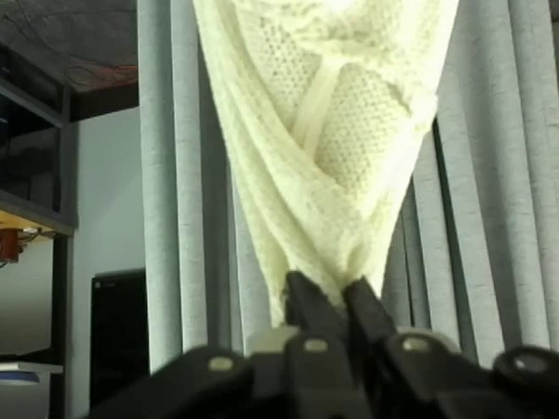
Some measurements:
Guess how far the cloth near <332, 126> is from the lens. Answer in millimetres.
170 mm
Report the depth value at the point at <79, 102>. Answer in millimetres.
3365 mm
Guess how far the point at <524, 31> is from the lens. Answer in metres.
1.555 m
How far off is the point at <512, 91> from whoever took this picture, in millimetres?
1491 mm
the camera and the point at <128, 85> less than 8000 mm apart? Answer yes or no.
yes
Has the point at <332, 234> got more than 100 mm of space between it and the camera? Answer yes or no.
yes
